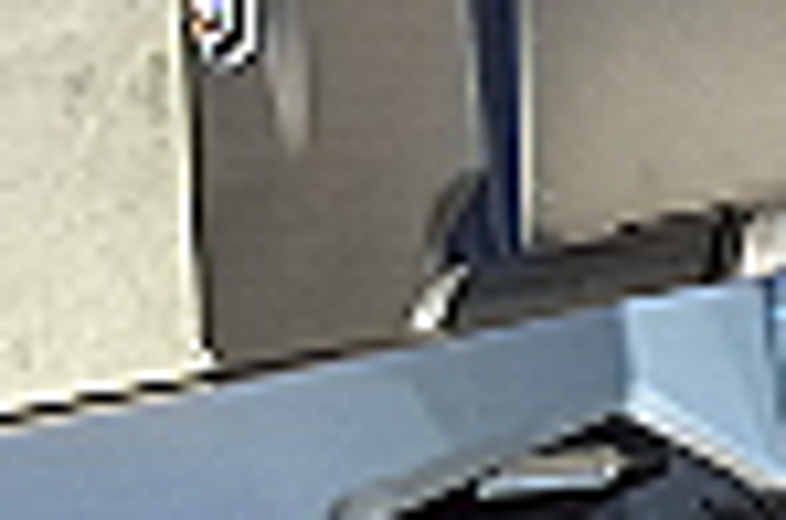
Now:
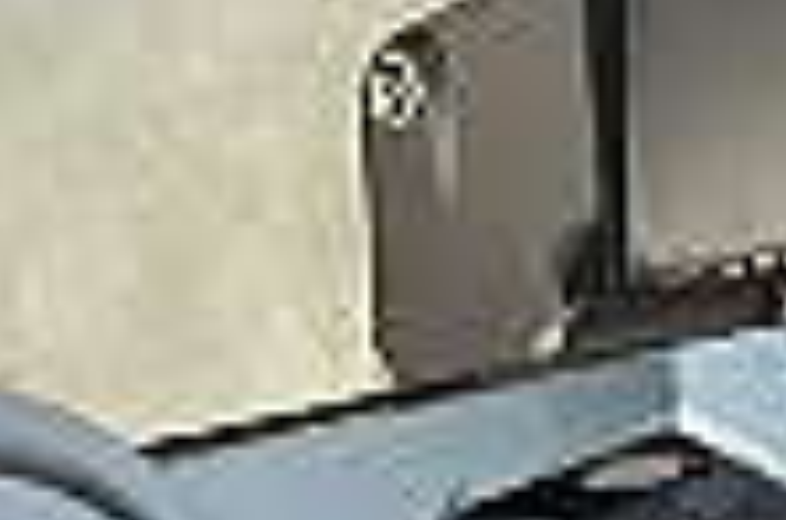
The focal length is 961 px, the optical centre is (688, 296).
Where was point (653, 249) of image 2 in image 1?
[551, 210]
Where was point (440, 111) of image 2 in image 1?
[282, 46]
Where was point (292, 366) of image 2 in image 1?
[101, 370]
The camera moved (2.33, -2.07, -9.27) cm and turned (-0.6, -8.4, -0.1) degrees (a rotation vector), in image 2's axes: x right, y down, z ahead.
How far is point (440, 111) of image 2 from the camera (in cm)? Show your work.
In image 1: (282, 46)
Lens distortion: small
Corrected for the turn = (282, 46) rotated by (0.6, 8.4, 0.1) degrees = (439, 47)
Shift in y = 47 - 111 = -64 px
Pixels from centre = 47 - 296 = -249 px
Depth = (focal length × move down - pixels from centre × move ahead) / shift = (961 × (-2.07) - (-249) × (-9.27)) / (-64) = (-1989.27 - 2308.23) / (-64) = -4297.5 / (-64) = 67.1 cm
